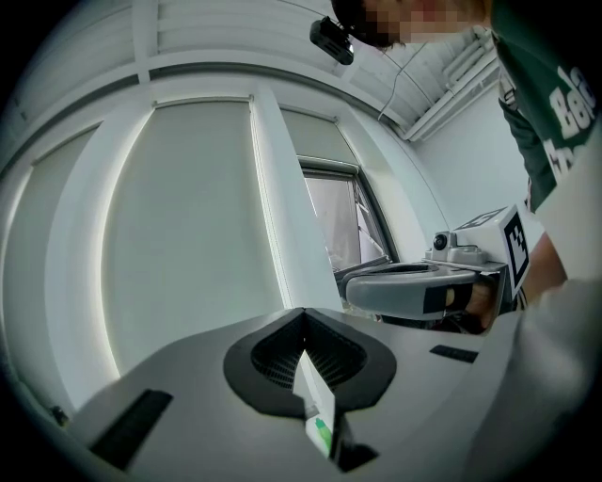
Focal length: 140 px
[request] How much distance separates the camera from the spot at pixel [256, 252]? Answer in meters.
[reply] 0.507 meters
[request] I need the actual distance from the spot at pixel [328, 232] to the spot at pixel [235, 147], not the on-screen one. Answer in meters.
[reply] 0.865 meters
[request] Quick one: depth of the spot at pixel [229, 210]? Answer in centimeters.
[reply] 51.9 centimeters
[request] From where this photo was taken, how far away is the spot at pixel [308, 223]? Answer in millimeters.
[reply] 409 millimeters
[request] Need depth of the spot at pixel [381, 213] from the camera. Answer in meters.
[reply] 0.948 meters
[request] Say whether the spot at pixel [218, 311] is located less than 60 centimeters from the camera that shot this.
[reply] yes
